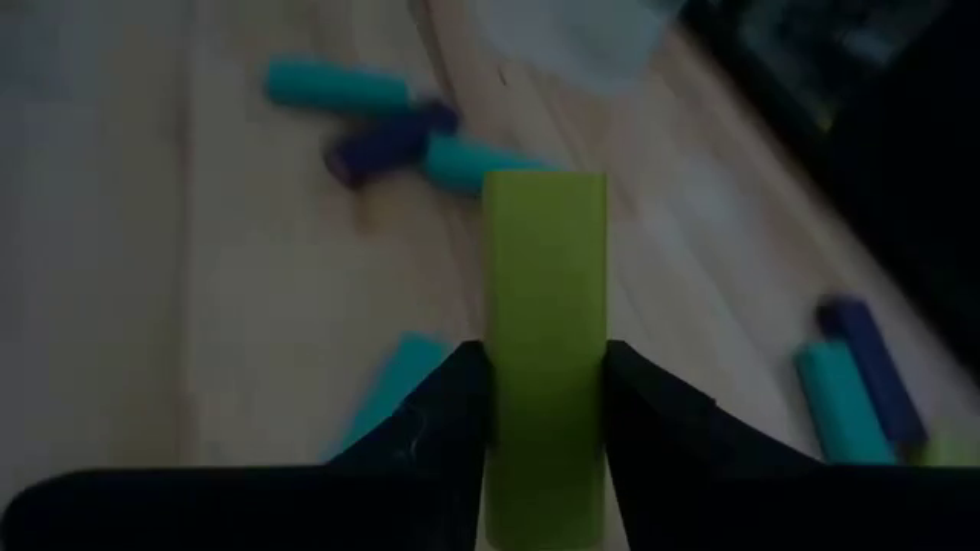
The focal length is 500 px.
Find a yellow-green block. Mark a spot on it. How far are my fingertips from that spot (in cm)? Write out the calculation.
Where the fingertips would meet: at (541, 364), depth ≈ 10.9 cm
Yellow-green block: at (542, 205), depth ≈ 9.4 cm
Ahead = object depth − fingertip depth = 9.4 − 10.9 = -1.5 cm
Right of the fingertips ≈ -0.1 cm
Down from the fingertips ≈ -3.2 cm
Straight-line distance = √(ahead² + right² + down²) = √((-1.5)² + (-0.1)² + (-3.2)²) = 3.5 cm
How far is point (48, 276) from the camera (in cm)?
18.9
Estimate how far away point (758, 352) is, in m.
0.249
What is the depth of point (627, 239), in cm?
27.1
